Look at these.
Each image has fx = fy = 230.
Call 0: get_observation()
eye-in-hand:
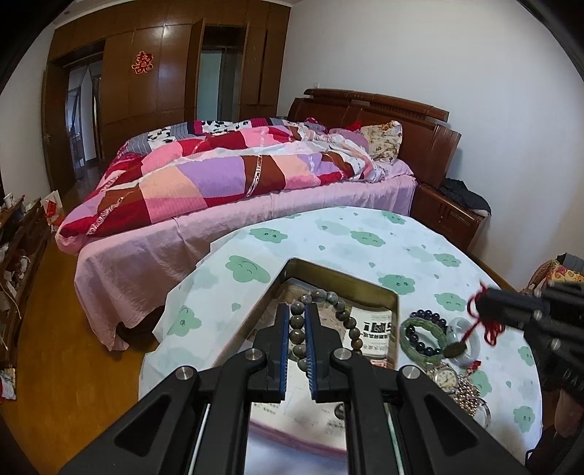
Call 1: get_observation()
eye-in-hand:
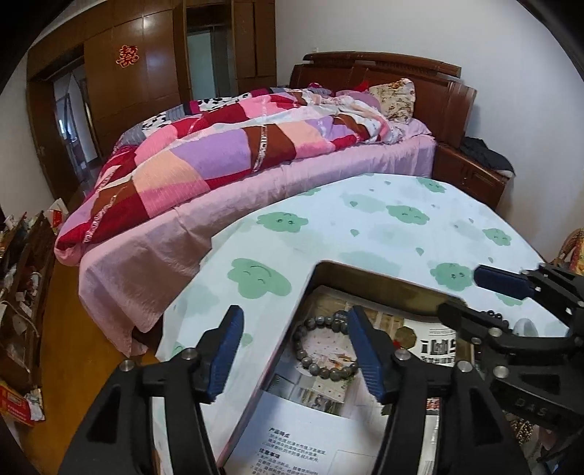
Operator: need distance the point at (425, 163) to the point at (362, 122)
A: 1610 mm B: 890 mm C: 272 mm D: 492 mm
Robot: D
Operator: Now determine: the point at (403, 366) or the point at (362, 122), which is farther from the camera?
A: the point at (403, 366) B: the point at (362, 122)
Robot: B
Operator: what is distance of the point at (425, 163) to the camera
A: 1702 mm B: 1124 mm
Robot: B
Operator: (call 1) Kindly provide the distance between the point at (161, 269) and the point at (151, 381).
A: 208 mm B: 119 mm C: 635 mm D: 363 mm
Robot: C
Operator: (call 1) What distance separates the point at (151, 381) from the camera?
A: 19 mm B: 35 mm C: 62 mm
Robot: C
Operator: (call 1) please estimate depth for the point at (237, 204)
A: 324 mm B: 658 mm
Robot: B
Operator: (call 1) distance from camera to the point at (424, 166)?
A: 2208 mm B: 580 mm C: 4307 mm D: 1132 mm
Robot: D
